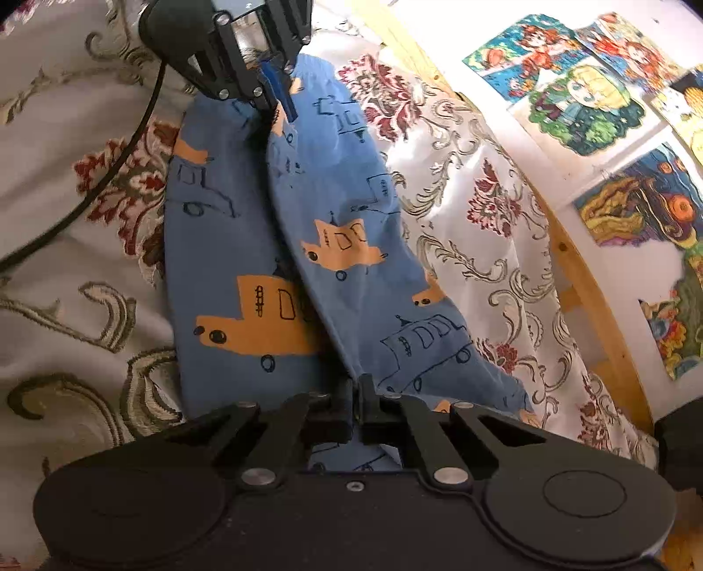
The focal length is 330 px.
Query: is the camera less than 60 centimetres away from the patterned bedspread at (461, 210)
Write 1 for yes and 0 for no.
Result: 1
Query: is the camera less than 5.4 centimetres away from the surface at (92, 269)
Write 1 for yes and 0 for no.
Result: 0
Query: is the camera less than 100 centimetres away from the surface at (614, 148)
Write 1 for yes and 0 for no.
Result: 1
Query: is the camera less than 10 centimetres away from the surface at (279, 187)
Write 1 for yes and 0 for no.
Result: 0
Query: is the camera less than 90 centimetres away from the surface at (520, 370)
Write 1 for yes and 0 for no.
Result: 1
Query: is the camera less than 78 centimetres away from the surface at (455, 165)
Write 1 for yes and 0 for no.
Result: 1
